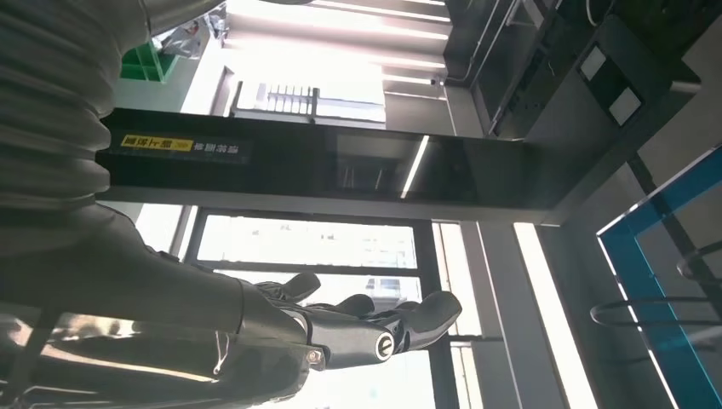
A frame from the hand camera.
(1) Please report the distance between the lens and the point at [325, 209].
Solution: 48.2 cm.
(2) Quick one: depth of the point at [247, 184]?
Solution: 46.4 cm.
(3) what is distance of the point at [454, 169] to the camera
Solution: 52.5 cm.
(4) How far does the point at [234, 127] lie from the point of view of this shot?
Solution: 51.7 cm.
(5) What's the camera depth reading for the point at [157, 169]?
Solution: 45.4 cm.
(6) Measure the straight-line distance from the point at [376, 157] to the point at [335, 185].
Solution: 7.9 cm.
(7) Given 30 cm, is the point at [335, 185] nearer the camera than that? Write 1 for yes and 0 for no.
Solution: 0
